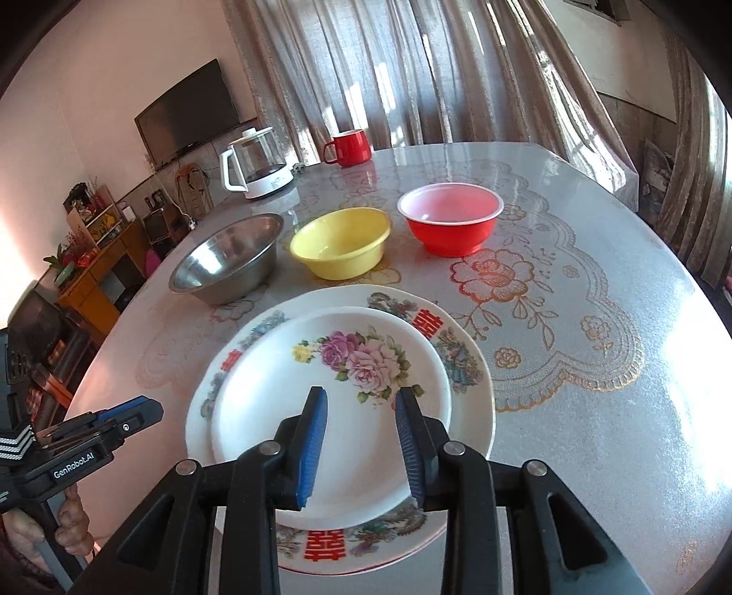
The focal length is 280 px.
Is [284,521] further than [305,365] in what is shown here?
No

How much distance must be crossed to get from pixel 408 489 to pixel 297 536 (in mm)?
62

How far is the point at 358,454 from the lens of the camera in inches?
6.17

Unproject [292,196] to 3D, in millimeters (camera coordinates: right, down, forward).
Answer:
(-150, -275, 570)

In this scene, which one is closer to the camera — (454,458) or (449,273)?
(454,458)

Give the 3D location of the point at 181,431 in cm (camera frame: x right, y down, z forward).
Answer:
(-16.6, 10.4, 20.9)

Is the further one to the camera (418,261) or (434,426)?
(418,261)

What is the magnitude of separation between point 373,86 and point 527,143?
3.893 ft

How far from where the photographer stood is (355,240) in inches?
13.37

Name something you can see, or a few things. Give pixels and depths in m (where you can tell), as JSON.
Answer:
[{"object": "larger patterned plate", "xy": [462, 361], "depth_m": 0.158}, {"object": "small white rose plate", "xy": [333, 403]}, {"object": "yellow bowl", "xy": [340, 240], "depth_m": 0.344}, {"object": "steel bowl", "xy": [229, 256], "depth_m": 0.371}, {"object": "red bowl", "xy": [450, 217]}]

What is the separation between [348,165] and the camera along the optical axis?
0.63 metres

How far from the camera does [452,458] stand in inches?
2.80

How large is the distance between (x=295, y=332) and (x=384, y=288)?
0.08m

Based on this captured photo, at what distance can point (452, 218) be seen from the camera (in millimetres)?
321

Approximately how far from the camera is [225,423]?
16.4 centimetres

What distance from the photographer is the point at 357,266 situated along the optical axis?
0.28 meters

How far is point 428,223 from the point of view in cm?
24.8

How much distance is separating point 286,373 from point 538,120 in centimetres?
177.1
